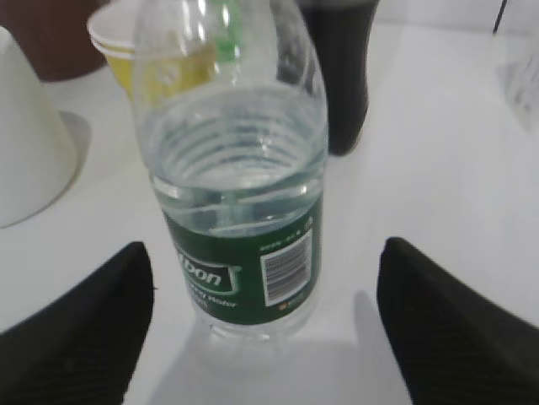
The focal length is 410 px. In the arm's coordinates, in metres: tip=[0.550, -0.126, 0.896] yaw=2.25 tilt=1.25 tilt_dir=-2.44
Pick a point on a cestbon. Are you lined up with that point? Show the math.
Cestbon: at (245, 229)
Going straight down, the gripper lands at: (277, 369)
Gap right in the picture ≈ -0.005 m
Gap up in the picture ≈ 0.009 m
Picture right, in the arm's axes = (cos(yaw), sin(yaw)) = (cos(2.25), sin(2.25)) = (-0.628, 0.778)
Picture up, in the arm's axes = (-sin(yaw), cos(yaw)) = (-0.778, -0.628)
Move = gap right × picture right + gap up × picture up = -0.005 × (-0.628, 0.778) + 0.009 × (-0.778, -0.628) = (-0.004, -0.010) m
New position = tip + move = (0.550, -0.126) + (-0.004, -0.010) = (0.546, -0.136) m
Length of the move = √((-0.004)² + (-0.010)²) = 0.011 m
Lined up (within 0.02 m)? 0.011 < 0.02, so yes
